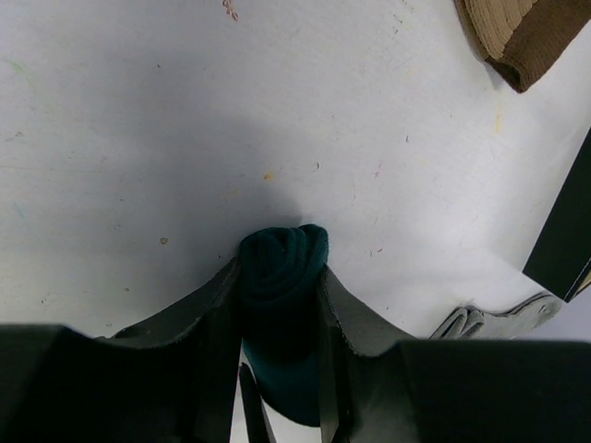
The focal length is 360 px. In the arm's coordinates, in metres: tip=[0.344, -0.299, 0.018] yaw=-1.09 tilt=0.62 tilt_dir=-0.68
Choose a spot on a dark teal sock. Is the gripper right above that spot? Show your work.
Dark teal sock: pixel (283, 251)
Going straight down, the gripper lands at: (279, 266)
Error right in the image ≈ 0.001 m
Error up in the image ≈ 0.010 m
Image right, in the arm's axes = (cos(yaw), sin(yaw)) = (cos(-1.09), sin(-1.09)) = (0.462, -0.887)
Image up, in the arm's axes = (-sin(yaw), cos(yaw)) = (0.887, 0.462)
Move = error right · image right + error up · image up = 0.001 · (0.462, -0.887) + 0.010 · (0.887, 0.462) = (0.009, 0.004) m
New position = tip + move = (0.344, -0.299) + (0.009, 0.004) = (0.353, -0.295) m
Length of the move = √(0.009² + 0.004²) = 0.010 m
Lined up (within 0.02 m)? 0.010 < 0.02, so yes
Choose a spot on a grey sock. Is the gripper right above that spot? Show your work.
Grey sock: pixel (499, 317)
Going straight down, the gripper lands at: (279, 266)
Error right in the image ≈ 0.289 m
Error up in the image ≈ -0.231 m
Image right, in the arm's axes = (cos(yaw), sin(yaw)) = (cos(-1.09), sin(-1.09)) = (0.462, -0.887)
Image up, in the arm's axes = (-sin(yaw), cos(yaw)) = (0.887, 0.462)
Move = error right · image right + error up · image up = 0.289 · (0.462, -0.887) + (-0.231) · (0.887, 0.462) = (-0.071, -0.363) m
New position = tip + move = (0.344, -0.299) + (-0.071, -0.363) = (0.273, -0.662) m
Length of the move = √((-0.071)² + (-0.363)²) = 0.370 m
Lined up (within 0.02 m)? 0.370 ≥ 0.02, so no
